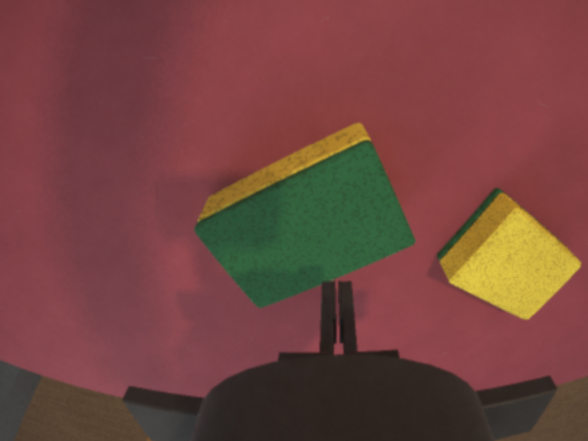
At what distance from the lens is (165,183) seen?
0.628 feet

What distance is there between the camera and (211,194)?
0.194 meters

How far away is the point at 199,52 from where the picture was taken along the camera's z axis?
154 mm

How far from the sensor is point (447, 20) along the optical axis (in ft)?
0.461

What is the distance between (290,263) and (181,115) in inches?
3.69

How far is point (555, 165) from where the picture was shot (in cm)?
17.8

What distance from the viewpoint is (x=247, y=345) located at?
0.262 metres

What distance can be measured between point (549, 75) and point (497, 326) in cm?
20.6

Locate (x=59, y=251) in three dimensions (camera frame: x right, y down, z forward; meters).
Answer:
(-0.172, 0.025, 0.221)

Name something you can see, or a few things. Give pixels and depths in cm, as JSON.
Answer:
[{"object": "sponge", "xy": [306, 219], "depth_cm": 16.2}]

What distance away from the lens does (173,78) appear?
161 millimetres

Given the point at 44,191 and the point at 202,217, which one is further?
the point at 44,191

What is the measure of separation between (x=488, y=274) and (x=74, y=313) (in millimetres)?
312

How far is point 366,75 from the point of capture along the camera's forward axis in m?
0.158

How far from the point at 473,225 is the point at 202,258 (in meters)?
0.167

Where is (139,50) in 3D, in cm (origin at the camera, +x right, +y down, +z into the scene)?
(-8.0, -8.2, 15.3)
